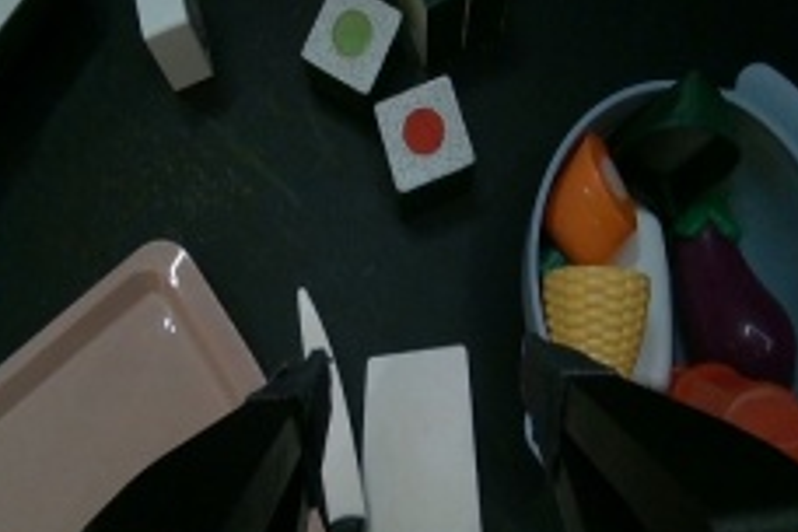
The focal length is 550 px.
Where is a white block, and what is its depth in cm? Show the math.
Position in the image: (166, 5)
Opposite edges: (142, 26), (194, 5)
Size in the image = sqrt((194 - 142)**2 + (26 - 5)**2) = 56 px
True size ~ 2.5 cm
Depth = focal length * true size / size in the image = 550 * 2.5 / 56 = 24.6 cm
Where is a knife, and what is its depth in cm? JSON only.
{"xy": [344, 498], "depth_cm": 24.6}
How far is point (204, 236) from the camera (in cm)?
27.7
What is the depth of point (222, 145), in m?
0.285
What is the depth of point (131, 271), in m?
0.262
